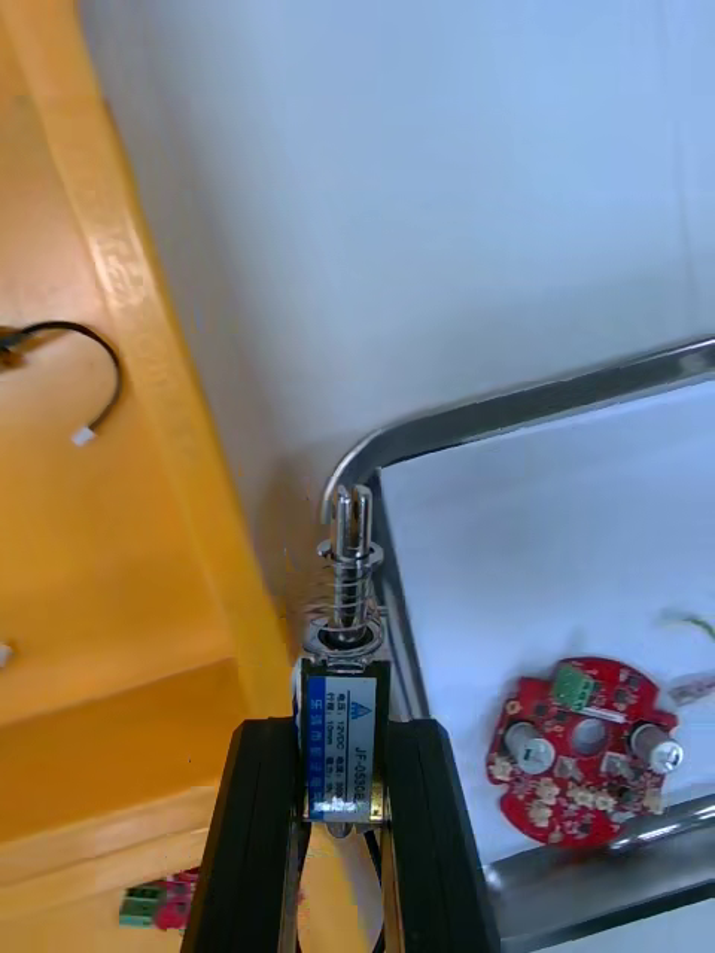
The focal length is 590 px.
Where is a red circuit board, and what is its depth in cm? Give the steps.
Location: (577, 798)
Endpoints: (561, 845), (599, 658)
Size in pixels = sqrt((599 - 561)^2 + (845 - 658)^2) = 191 px
True size: about 9.1 cm
Depth = focal length * true size / size in pixels = 590 * 9.1 / 191 = 28.1 cm
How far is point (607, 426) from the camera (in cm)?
24.5
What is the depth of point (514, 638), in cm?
26.2
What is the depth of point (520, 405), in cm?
20.8
